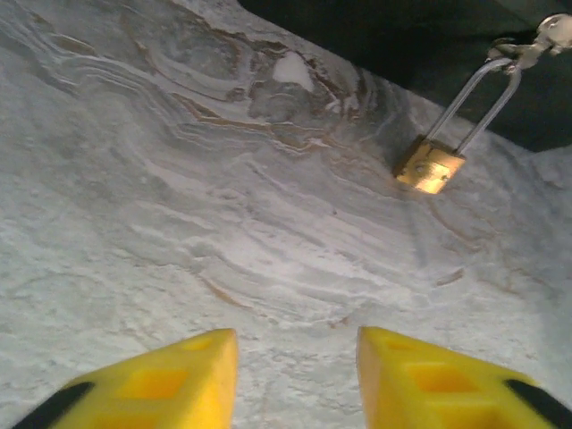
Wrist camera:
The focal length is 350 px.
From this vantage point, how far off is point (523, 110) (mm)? 199 millimetres
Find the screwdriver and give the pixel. I can't spot any screwdriver.
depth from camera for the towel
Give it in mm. The camera can't see the towel from here.
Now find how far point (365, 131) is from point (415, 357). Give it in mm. 141 millimetres
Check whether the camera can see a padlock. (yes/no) Yes
